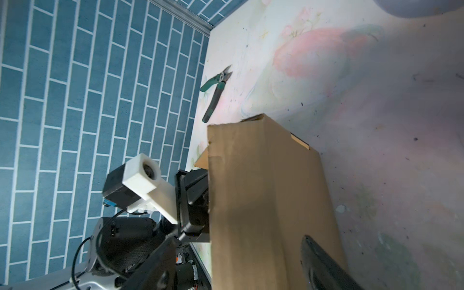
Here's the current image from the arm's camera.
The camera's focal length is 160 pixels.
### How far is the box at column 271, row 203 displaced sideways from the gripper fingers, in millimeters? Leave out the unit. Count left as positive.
-24

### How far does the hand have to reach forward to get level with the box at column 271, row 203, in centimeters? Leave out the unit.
2.0

